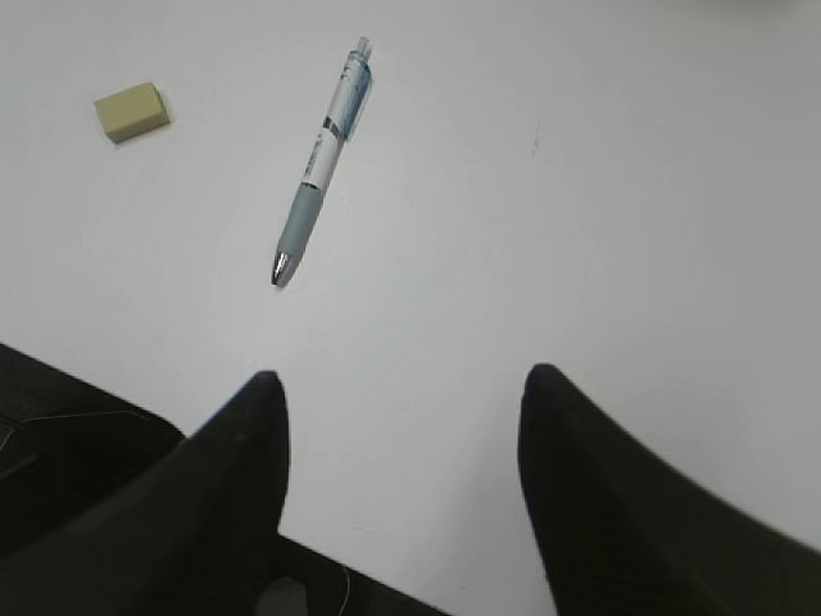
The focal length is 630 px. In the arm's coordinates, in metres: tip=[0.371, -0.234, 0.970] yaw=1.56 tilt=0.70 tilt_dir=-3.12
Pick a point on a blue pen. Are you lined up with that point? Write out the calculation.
Blue pen: at (318, 159)
Where the gripper would land, going straight down: (411, 443)
Offset right in the image ≈ -0.047 m
Offset up in the image ≈ 0.143 m
Image right, in the arm's axes = (cos(yaw), sin(yaw)) = (cos(1.56), sin(1.56)) = (0.011, 1.000)
Image up, in the arm's axes = (-sin(yaw), cos(yaw)) = (-1.000, 0.011)
Move = offset right × image right + offset up × image up = -0.047 × (0.011, 1.000) + 0.143 × (-1.000, 0.011) = (-0.144, -0.045) m
Goal = tip + move = (0.371, -0.234) + (-0.144, -0.045) = (0.227, -0.279) m
Length of the move = √((-0.144)² + (-0.045)²) = 0.151 m
Lined up (within 0.02 m)? 0.151 ≥ 0.02, so no
